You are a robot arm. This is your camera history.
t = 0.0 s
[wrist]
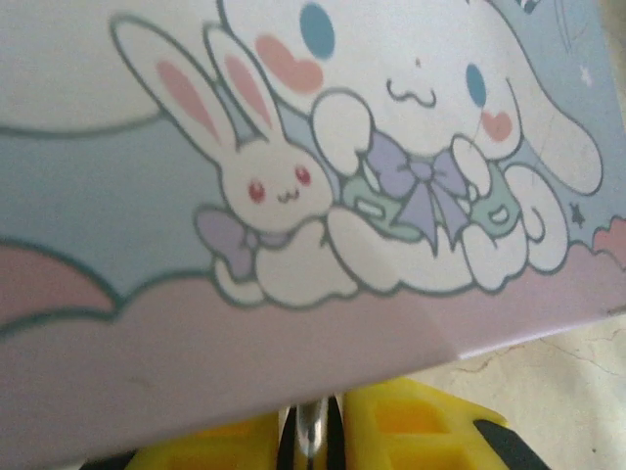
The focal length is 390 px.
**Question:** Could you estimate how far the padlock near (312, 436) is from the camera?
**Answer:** Looks like 0.062 m.

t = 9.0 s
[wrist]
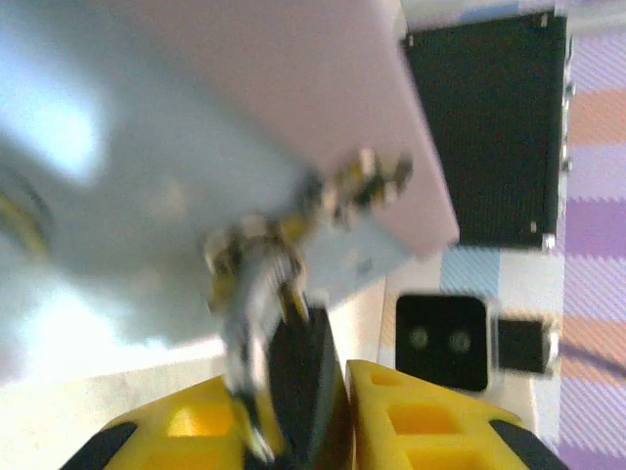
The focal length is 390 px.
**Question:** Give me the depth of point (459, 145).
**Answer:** About 0.489 m from the camera.

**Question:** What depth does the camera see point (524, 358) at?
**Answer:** I'd say 0.155 m.

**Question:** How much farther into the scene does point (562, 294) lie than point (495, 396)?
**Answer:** Looks like 0.409 m.

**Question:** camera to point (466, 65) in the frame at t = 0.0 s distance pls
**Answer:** Approximately 0.067 m.

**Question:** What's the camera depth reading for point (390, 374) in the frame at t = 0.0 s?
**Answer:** Somewhere near 0.048 m.

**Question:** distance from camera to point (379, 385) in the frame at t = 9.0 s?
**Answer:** Roughly 0.075 m.

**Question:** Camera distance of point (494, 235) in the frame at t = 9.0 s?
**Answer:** Roughly 0.457 m from the viewpoint.

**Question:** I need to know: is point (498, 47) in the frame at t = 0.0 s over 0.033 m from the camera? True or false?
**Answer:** True.

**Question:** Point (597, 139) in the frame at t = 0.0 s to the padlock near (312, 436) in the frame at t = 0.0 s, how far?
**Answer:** Around 0.091 m.

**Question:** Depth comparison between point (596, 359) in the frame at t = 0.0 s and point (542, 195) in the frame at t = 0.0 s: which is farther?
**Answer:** Point (596, 359) in the frame at t = 0.0 s, I'd say.

